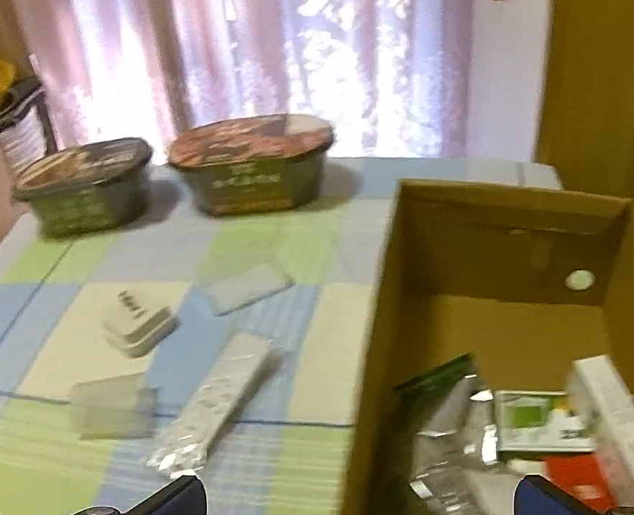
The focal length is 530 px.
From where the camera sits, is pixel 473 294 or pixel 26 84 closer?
pixel 473 294

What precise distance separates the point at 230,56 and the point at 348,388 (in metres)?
1.33

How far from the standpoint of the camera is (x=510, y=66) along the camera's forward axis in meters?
0.87

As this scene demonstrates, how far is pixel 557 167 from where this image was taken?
724 mm

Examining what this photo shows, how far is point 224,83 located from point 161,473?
4.584 ft

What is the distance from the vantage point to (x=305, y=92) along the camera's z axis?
1610 mm

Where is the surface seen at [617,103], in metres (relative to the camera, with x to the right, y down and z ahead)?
(0.409, -0.233, 0.646)

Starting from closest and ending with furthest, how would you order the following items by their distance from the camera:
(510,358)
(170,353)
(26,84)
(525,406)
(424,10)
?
(525,406), (510,358), (170,353), (424,10), (26,84)

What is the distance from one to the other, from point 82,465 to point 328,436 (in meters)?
0.21

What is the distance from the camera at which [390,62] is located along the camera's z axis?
4.889 feet

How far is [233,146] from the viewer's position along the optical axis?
2.077ft

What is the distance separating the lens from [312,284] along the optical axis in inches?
21.76

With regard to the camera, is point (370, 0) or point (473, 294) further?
point (370, 0)

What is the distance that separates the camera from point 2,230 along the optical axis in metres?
1.37

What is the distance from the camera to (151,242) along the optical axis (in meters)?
0.65

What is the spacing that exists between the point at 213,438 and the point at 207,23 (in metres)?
1.37

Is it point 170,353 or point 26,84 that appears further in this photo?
point 26,84

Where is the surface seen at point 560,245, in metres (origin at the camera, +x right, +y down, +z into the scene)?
(0.218, -0.017, 0.449)

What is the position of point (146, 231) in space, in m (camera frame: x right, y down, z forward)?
(-0.220, -0.038, 0.671)

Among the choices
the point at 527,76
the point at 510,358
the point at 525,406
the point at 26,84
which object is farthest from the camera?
the point at 26,84

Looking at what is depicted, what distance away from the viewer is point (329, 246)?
1.973 feet

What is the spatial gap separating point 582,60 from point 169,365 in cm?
62.8

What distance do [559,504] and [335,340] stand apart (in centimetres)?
39.4
